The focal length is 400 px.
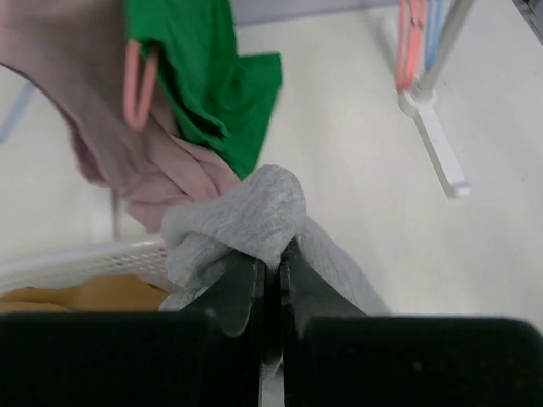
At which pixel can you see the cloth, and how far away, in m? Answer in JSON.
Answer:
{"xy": [251, 212], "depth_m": 0.123}

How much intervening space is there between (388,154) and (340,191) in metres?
0.104

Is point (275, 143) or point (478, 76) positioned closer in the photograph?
point (275, 143)

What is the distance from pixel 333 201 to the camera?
0.594m

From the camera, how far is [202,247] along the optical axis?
129mm

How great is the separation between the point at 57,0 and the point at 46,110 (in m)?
0.396

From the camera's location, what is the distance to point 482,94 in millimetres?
682

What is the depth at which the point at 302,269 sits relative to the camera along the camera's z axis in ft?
0.344

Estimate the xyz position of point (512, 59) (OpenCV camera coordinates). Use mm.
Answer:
(448, -268, 717)

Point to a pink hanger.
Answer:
(138,76)

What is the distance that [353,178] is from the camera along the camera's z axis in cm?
61.1

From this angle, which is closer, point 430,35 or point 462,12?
point 462,12

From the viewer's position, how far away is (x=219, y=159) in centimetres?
55.9

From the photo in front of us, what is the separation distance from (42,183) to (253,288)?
1.997 feet

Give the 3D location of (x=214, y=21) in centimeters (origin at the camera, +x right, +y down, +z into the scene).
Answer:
(-7.8, -25.2, 54.7)

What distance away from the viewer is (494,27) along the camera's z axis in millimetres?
750

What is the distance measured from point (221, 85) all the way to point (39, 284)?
0.376m

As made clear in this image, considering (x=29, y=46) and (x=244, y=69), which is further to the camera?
(x=244, y=69)

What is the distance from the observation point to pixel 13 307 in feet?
1.401
